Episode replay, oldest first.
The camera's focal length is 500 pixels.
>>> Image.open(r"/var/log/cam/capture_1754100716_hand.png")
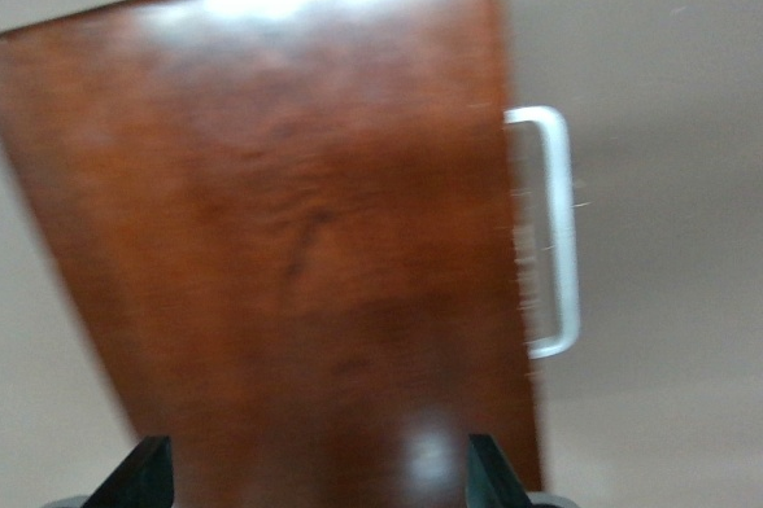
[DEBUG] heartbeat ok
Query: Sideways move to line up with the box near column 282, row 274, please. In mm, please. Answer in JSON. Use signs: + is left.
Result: {"left_mm": 27}
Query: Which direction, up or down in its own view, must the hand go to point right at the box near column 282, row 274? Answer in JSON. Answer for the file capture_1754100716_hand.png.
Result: {"value": "up"}
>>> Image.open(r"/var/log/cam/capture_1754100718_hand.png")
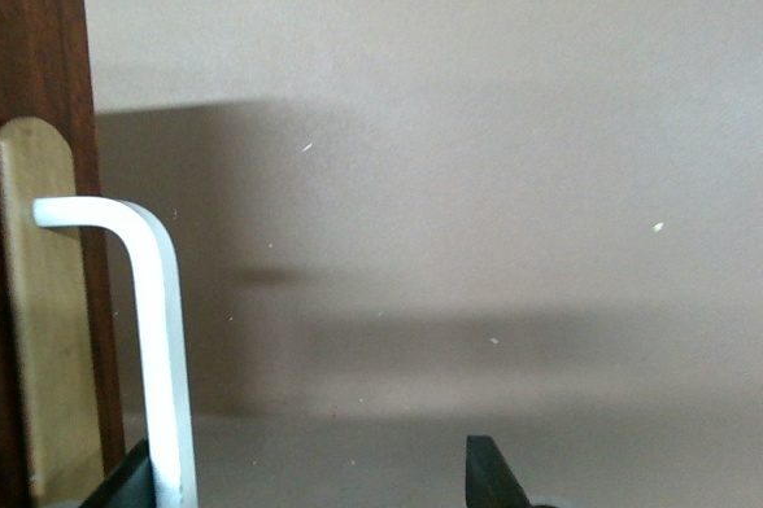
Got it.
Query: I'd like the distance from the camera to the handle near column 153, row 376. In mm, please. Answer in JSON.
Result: {"value_mm": 133}
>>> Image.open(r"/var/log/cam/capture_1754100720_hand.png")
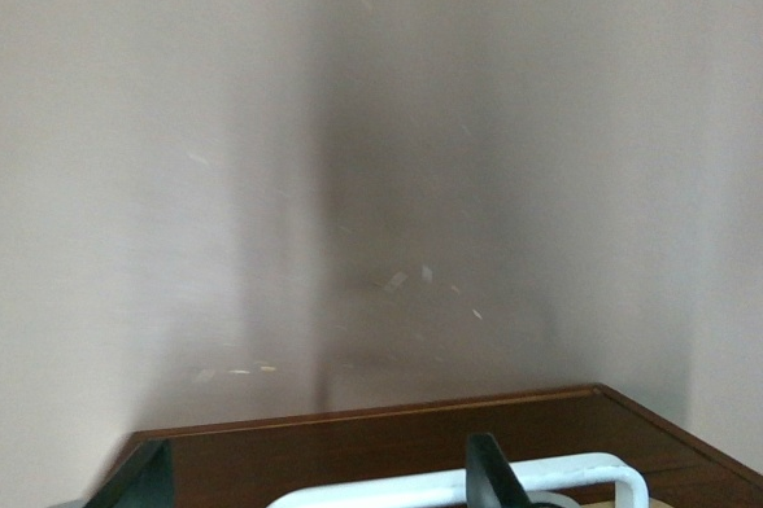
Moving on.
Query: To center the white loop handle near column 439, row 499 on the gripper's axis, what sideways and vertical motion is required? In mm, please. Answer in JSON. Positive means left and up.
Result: {"left_mm": -46, "up_mm": -38}
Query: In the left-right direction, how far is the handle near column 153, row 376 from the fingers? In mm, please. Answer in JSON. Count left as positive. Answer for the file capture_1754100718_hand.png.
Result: {"left_mm": 42}
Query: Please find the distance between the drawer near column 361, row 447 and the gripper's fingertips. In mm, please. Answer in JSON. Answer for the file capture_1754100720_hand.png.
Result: {"value_mm": 154}
